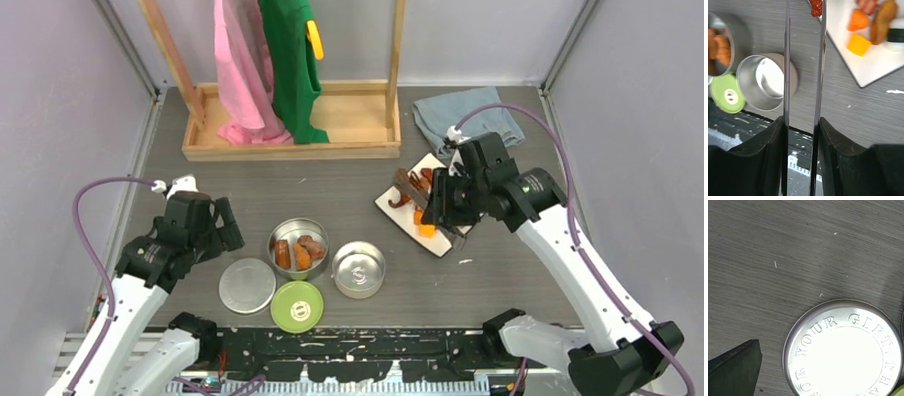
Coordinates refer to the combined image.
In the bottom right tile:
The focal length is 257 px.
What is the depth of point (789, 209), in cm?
25.0
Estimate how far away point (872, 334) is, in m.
0.27
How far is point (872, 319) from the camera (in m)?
0.27
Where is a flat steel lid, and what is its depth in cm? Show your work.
Position in the image: (842, 355)
Endpoints: (783, 357), (902, 357)
Span in the image = 902 - 783 = 119 px
Real span ≈ 13.0 cm
Distance from the camera = focal length * real span / span in the image = 257 * 13.0 / 119 = 28.1 cm
